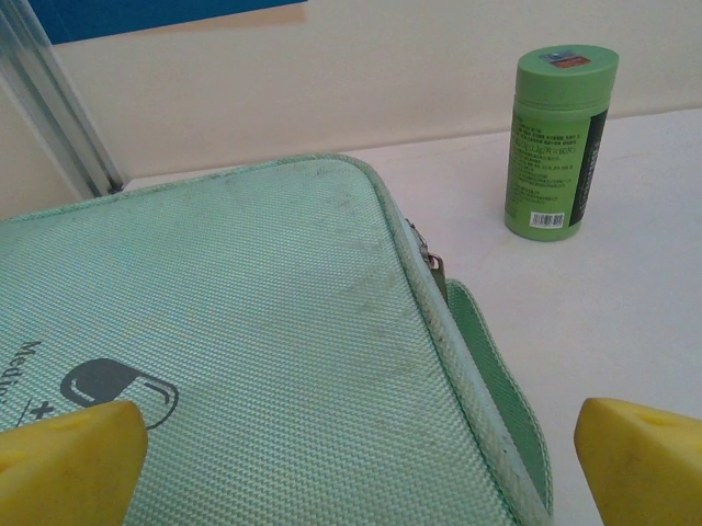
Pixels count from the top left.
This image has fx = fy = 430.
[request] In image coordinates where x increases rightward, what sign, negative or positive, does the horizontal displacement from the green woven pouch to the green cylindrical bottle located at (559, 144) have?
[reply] Positive.
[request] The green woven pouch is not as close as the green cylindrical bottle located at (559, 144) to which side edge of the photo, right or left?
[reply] Right.
